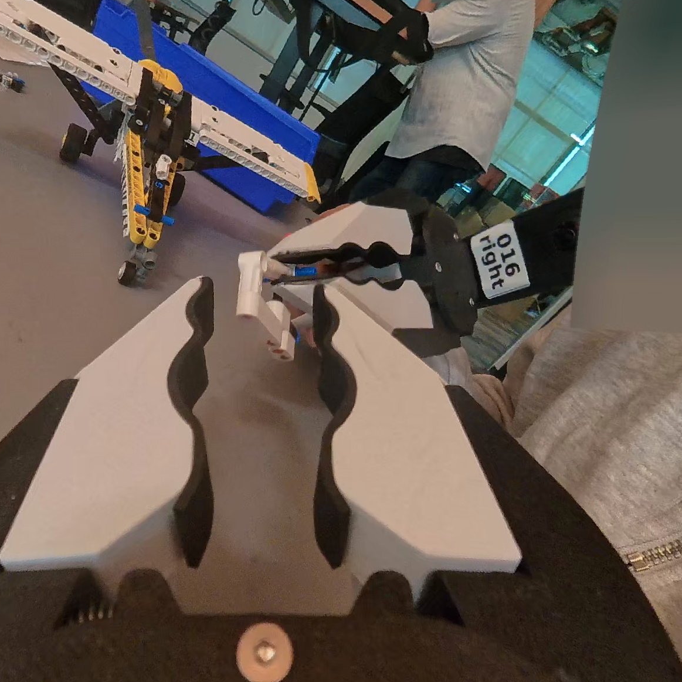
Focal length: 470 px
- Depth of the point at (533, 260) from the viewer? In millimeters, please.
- 272 millimeters.
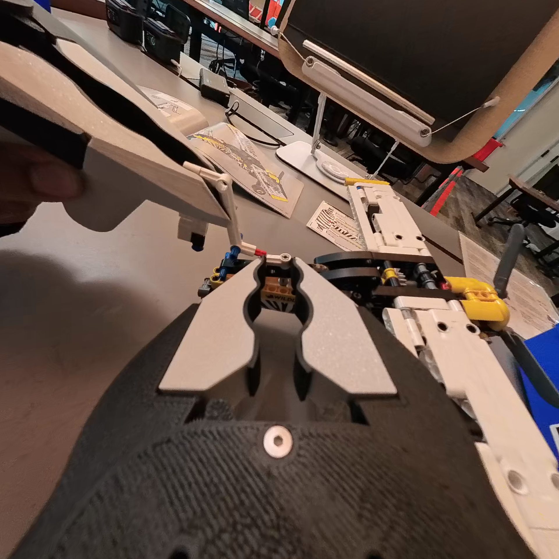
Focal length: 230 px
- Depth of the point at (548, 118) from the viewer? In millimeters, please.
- 4902 millimeters.
